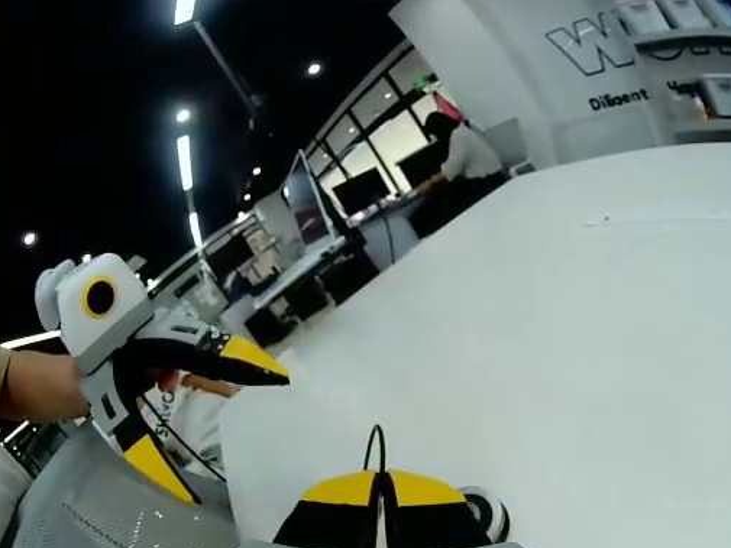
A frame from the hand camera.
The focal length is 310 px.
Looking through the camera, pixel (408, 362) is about 31.6 centimeters away.
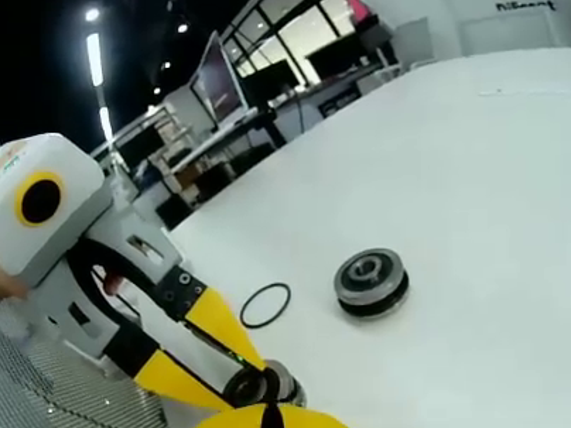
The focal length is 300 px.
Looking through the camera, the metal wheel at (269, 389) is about 12.2 centimeters away.
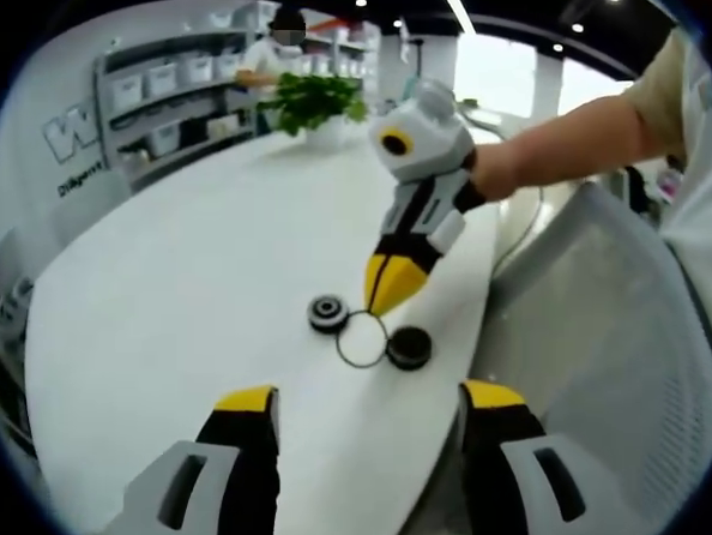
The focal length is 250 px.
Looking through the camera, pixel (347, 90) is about 68.9 centimeters away.
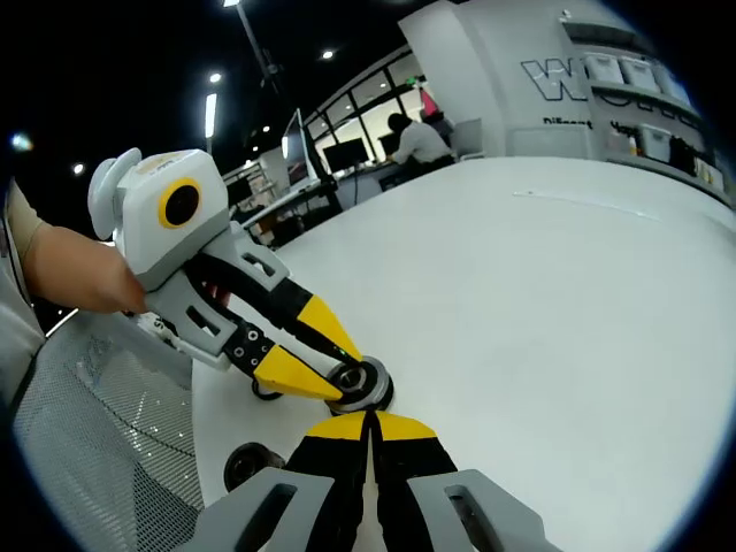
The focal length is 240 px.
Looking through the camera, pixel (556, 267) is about 17.9 centimeters away.
